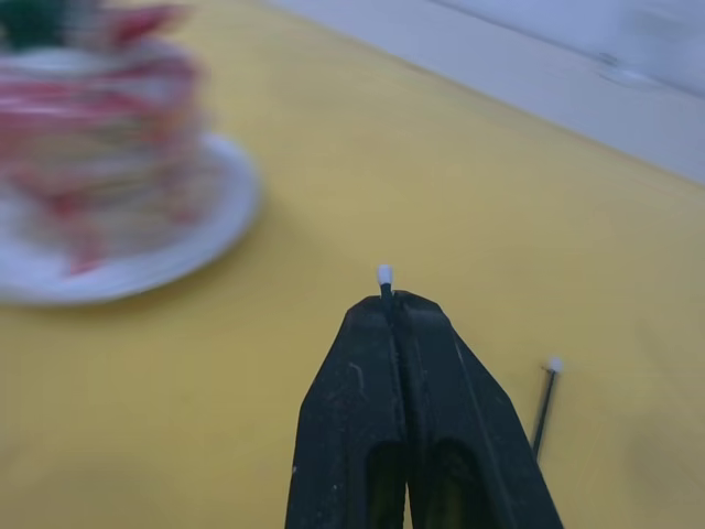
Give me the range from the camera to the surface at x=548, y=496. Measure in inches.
about 2.1 inches

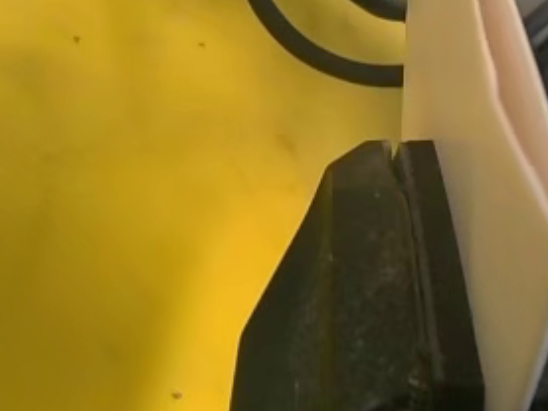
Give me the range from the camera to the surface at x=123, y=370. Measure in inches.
about 7.1 inches

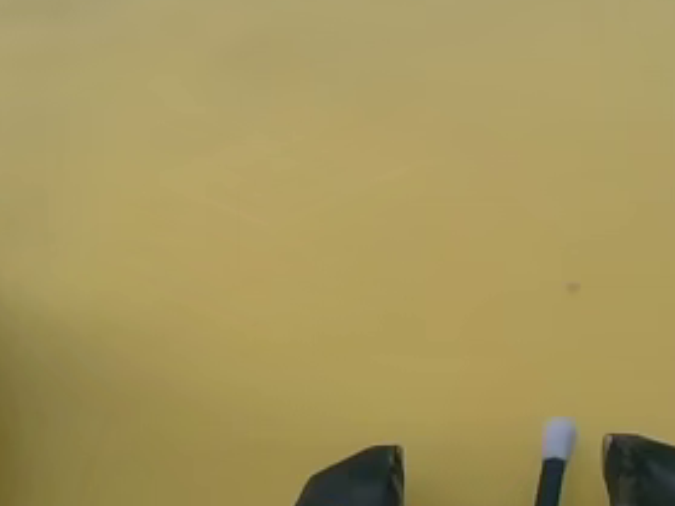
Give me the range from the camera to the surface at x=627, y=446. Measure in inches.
about 3.8 inches

